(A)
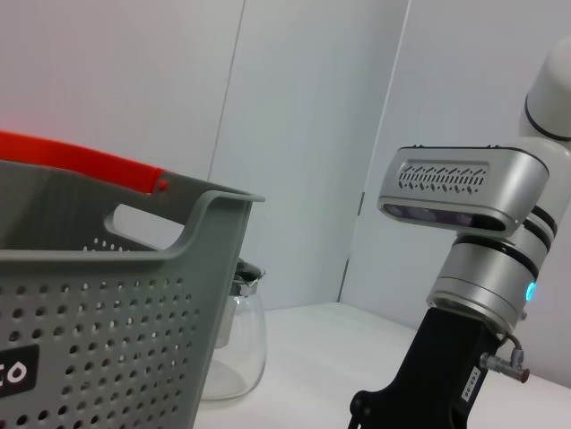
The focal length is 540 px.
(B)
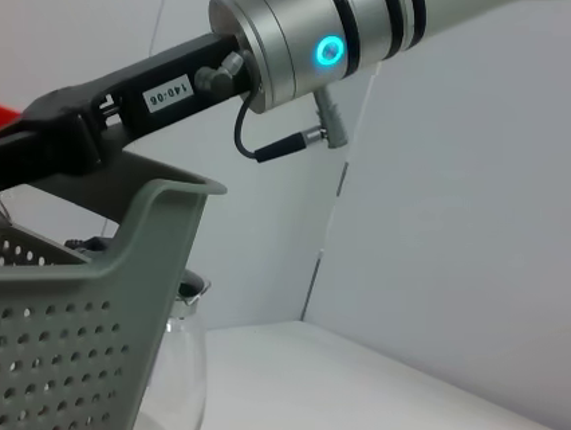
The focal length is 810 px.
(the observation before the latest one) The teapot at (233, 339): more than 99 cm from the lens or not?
Nope.
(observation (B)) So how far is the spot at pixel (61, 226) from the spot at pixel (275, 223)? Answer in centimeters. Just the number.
31.0
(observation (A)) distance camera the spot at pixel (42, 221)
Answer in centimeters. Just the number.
48.1
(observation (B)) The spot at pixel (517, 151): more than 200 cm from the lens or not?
Nope.
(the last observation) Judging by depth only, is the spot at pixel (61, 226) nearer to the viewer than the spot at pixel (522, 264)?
Yep.
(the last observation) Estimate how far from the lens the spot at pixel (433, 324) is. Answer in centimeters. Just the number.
95.6
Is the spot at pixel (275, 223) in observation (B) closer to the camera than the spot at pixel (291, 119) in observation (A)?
Nope.
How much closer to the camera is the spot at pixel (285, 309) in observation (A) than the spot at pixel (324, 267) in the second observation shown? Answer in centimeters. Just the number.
15.1
